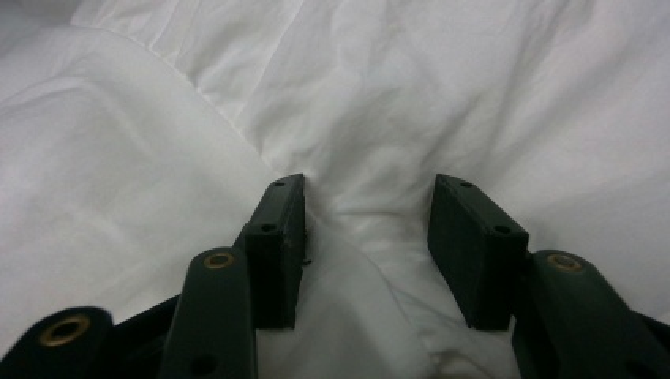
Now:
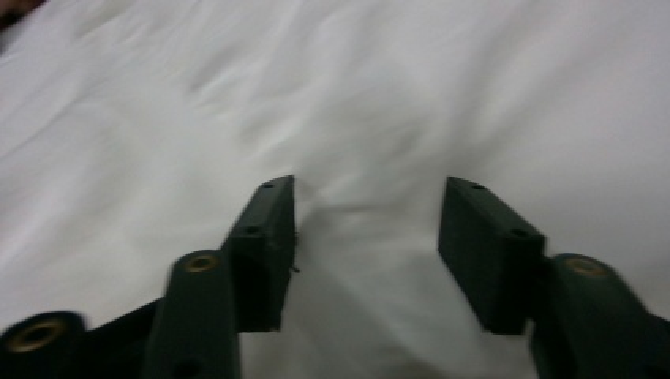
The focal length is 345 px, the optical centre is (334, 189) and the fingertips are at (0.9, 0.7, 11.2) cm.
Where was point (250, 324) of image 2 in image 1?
[264, 321]
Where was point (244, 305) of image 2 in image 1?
[259, 302]
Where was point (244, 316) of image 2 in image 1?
[259, 313]
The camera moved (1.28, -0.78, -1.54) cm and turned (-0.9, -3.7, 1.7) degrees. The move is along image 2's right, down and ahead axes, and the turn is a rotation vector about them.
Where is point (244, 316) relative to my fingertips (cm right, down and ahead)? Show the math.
Same point in image 1: (259, 313)
Lens distortion: small
Corrected for the turn = (259, 313) rotated by (0.9, 3.7, -1.7) degrees = (286, 307)
Parallax in x = 286 - 244 = 42 px
Pixels from centre = 286 - 334 = -48 px
Depth = (focal length · move right - pixels from centre · move ahead) / parallax = (345 · 1.28 - (-48) · (-1.54)) / 42 = (441.6 - 73.92) / 42 = 367.68 / 42 = 8.8 cm
Right of the camera = (x - centre x) · depth / focal length = (244 - 334) · 8.8 / 345 = -2.3 cm
Down from the camera = (y - centre y) · depth / focal length = (316 - 189) · 8.8 / 345 = 3.2 cm
Offset = (right, down, depth) - fingertips = (-2.3, 3.2, 8.8) - (0.9, 0.7, 11.2) = (-3.2, 2.5, -2.4) cm
Would closing now pinch that exact spot? maybe
